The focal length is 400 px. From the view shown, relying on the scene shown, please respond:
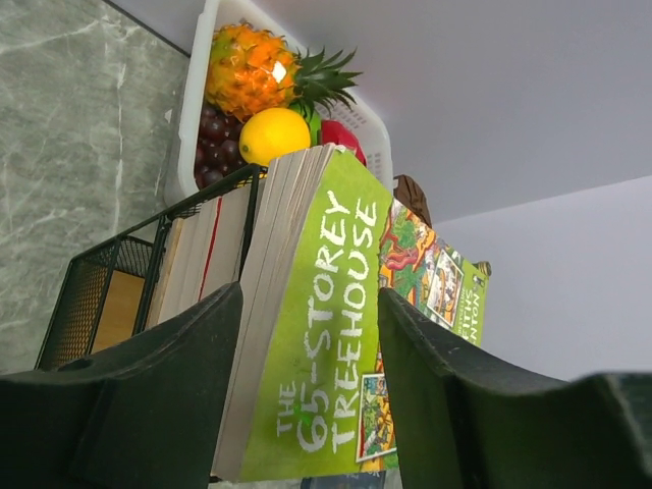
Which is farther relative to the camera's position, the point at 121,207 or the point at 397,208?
the point at 121,207

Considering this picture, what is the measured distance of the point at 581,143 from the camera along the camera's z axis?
62.2 cm

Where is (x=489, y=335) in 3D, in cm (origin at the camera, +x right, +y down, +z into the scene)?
(32.6, 17.5, 78.4)

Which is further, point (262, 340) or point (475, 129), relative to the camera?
point (475, 129)

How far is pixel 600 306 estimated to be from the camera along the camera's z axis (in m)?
0.678

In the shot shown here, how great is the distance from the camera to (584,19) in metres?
0.425

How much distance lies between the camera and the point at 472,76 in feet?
1.698

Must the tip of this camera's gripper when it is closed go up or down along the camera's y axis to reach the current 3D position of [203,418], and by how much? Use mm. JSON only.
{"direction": "down", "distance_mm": 28}

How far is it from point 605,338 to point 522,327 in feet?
0.432

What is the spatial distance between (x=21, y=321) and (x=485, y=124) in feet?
2.027

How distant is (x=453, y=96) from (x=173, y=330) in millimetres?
558

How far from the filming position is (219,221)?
0.221 m

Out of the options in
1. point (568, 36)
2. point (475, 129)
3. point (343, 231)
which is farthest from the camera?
point (475, 129)

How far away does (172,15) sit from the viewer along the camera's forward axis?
45.0 centimetres

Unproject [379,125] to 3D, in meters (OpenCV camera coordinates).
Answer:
(0.086, -0.191, 0.628)

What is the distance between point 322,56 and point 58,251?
34.5 cm

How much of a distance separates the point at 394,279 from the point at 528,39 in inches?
16.12

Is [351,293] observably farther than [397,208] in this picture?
No

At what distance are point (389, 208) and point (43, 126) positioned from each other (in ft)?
1.102

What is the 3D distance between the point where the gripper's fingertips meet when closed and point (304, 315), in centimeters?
1.1

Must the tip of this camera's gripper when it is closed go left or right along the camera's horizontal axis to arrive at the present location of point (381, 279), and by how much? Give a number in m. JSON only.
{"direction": "right", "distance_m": 0.034}

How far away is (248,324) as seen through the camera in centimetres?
15.5

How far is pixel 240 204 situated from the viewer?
212 millimetres

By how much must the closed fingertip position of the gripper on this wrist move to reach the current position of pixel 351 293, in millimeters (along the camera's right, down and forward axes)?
(18, 3, 28)

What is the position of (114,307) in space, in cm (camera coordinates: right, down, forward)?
(-19.1, 5.5, 36.0)

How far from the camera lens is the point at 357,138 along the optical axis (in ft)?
2.097

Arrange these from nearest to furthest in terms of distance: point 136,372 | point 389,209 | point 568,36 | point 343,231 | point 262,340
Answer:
point 136,372
point 262,340
point 343,231
point 389,209
point 568,36
